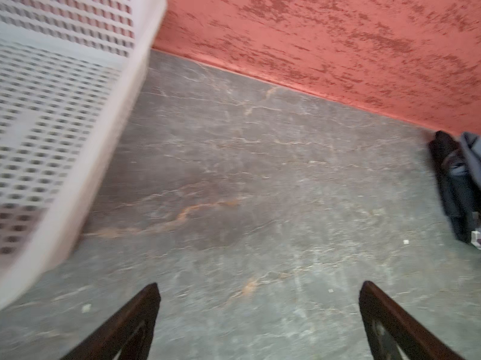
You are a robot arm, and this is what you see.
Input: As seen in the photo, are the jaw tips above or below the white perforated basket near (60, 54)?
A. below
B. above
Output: A. below
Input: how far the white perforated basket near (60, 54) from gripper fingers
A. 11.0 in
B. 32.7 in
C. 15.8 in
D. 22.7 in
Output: C. 15.8 in
